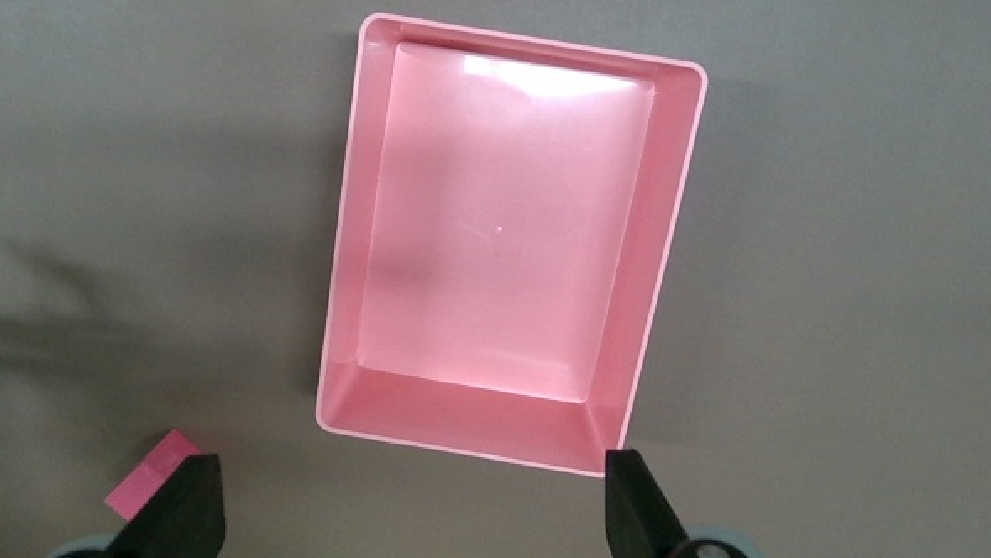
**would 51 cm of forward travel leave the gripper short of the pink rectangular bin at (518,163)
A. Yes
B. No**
B

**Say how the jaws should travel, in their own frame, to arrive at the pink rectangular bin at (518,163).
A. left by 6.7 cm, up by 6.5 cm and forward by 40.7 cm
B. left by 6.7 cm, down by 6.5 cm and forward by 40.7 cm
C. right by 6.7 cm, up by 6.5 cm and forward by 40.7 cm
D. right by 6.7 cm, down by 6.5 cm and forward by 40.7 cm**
C

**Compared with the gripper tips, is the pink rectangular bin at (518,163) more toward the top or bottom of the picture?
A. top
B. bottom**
A

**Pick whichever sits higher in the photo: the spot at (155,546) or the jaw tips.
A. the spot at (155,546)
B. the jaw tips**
B

